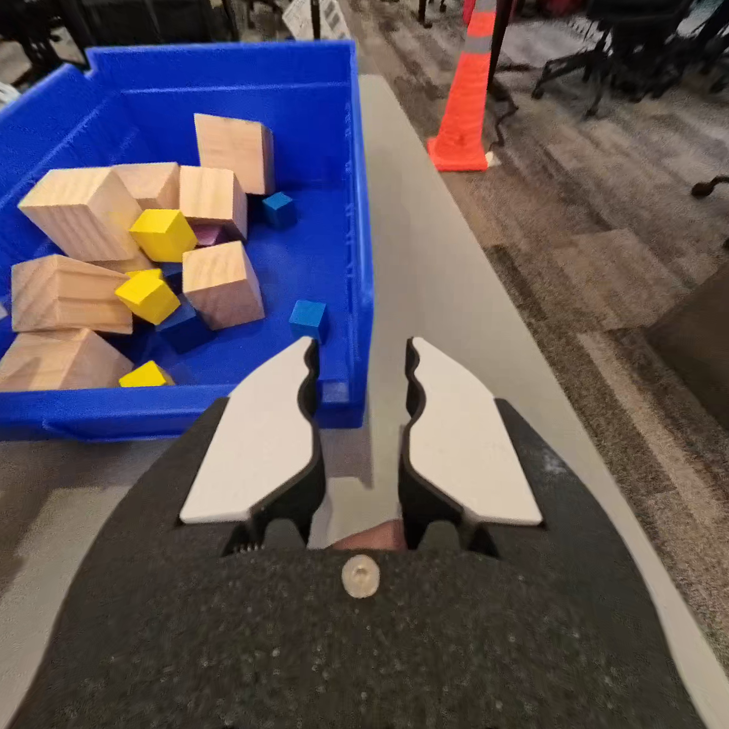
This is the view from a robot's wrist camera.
which one closer to camera, the surface at (x=617, y=410) or the surface at (x=641, y=96)?
a. the surface at (x=641, y=96) b. the surface at (x=617, y=410)
b
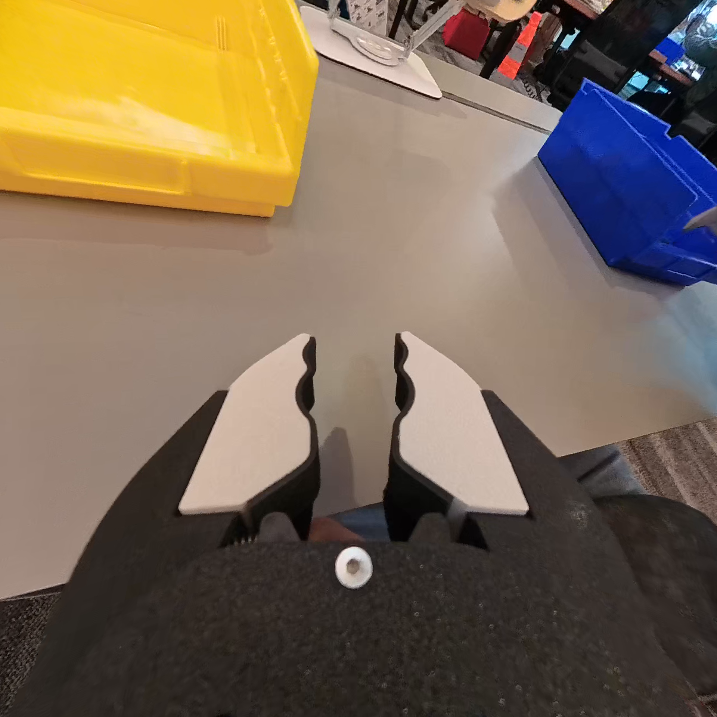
which one closer to camera, the surface at (x=550, y=27) or the surface at (x=655, y=292)?
a. the surface at (x=655, y=292) b. the surface at (x=550, y=27)
a
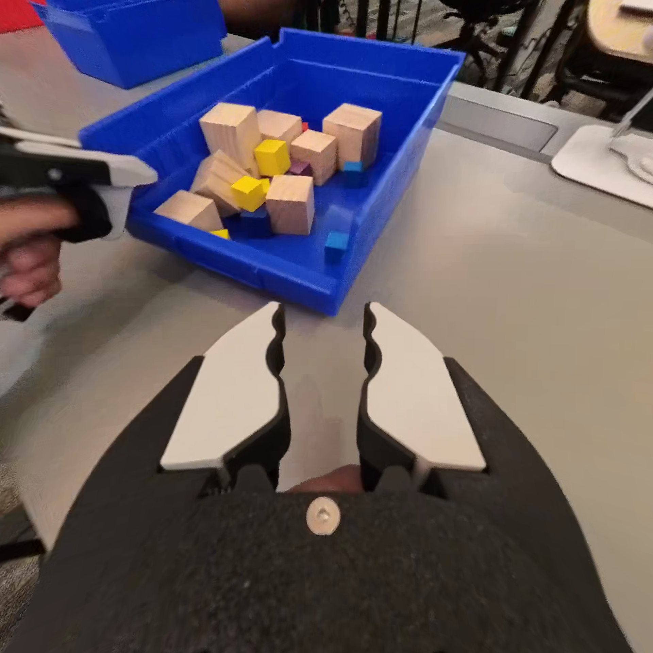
which one closer to camera, the surface at (x=187, y=410) or the surface at (x=69, y=586)?
a. the surface at (x=187, y=410) b. the surface at (x=69, y=586)
b
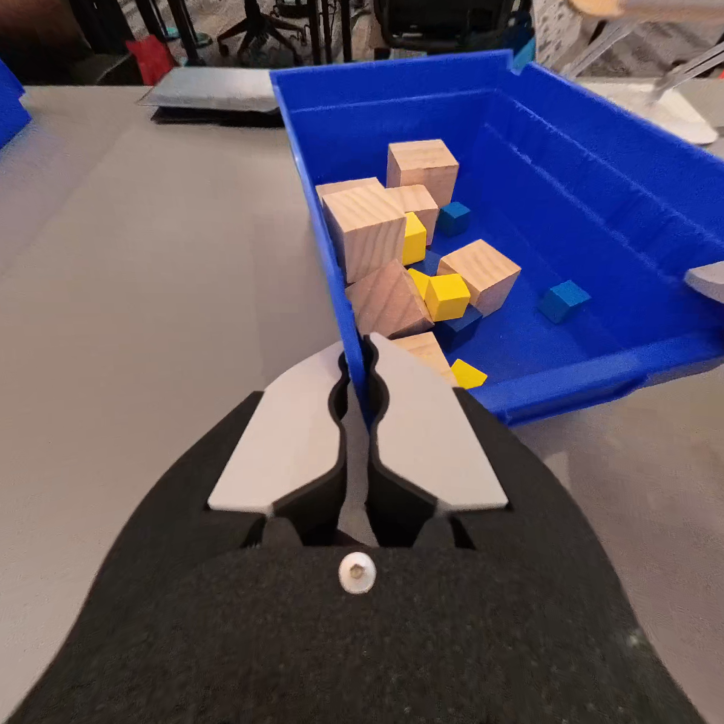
which one closer to camera, the surface at (x=532, y=46) or the surface at (x=136, y=20)?
a. the surface at (x=136, y=20) b. the surface at (x=532, y=46)
b
